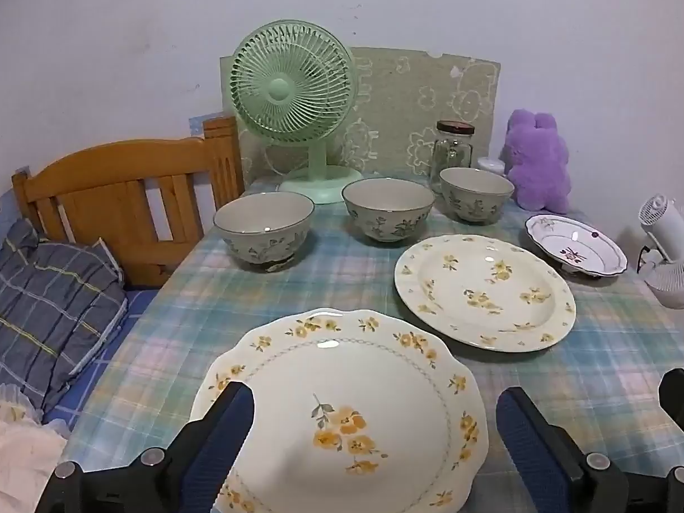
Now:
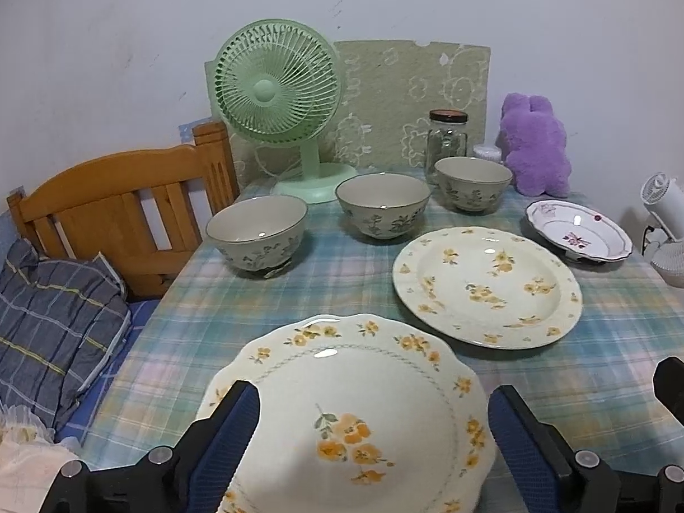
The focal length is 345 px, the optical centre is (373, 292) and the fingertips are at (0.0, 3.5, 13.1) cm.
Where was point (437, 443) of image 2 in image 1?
[431, 437]
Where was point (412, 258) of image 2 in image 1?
[414, 261]
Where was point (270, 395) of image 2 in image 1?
[268, 383]
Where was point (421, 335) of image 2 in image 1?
[419, 333]
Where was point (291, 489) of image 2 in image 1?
[286, 474]
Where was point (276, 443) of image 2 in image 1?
[273, 430]
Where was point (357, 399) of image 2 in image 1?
[355, 392]
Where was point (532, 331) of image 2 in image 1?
[526, 336]
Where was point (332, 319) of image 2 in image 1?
[334, 313]
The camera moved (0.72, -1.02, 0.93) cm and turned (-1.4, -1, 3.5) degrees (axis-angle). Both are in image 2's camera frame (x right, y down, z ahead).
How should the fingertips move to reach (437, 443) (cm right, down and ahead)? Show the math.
In image 1: (431, 437)
Lens distortion: too large to triangulate
Estimated depth ≈ 23.0 cm
Right of the camera ≈ 4.7 cm
Down from the camera ≈ 10.9 cm
From the fingertips = (right, down, depth) - fingertips = (4.7, 10.9, 23.0) - (0.0, 3.5, 13.1) = (4.7, 7.4, 9.9) cm
If I closed now, would that point be between the fingertips? no
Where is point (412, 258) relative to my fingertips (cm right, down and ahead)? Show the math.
In image 1: (414, 261)
Lens distortion: small
Without the rotation = (414, 261) rotated by (1.4, 1, -3.5) degrees = (418, 250)
Disparity in y = 250 - 258 = -8 px, too small to triangulate
Estimated depth ≈ 37.8 cm
Right of the camera = (x - centre x) · depth / focal length = (412 - 373) · 37.8 / 345 = 4.3 cm
Down from the camera = (y - centre y) · depth / focal length = (258 - 292) · 37.8 / 345 = -3.7 cm
From the fingertips = (right, down, depth) - fingertips = (4.3, -3.7, 37.8) - (0.0, 3.5, 13.1) = (4.3, -7.2, 24.7) cm
If I closed now, would that point be between the fingertips? no
